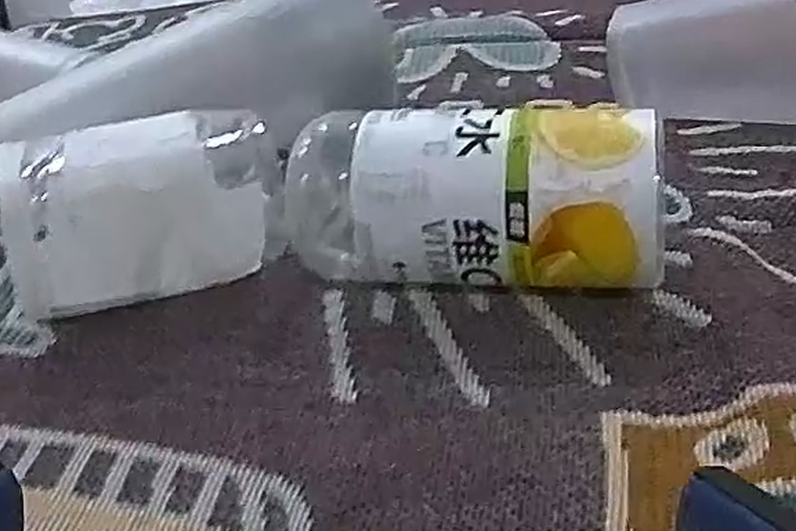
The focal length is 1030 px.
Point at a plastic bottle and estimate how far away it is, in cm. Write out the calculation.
Pixel: (531, 201)
Opposite edges: (283, 197), (661, 197)
Apparent span = 661 − 283 = 378 px
Real span ≈ 13.0 cm
Distance from the camera = focal length × real span / apparent span = 1030 × 13.0 / 378 = 35.4 cm
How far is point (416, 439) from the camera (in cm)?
30.3
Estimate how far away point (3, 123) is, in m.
0.430
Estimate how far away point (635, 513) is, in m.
0.259
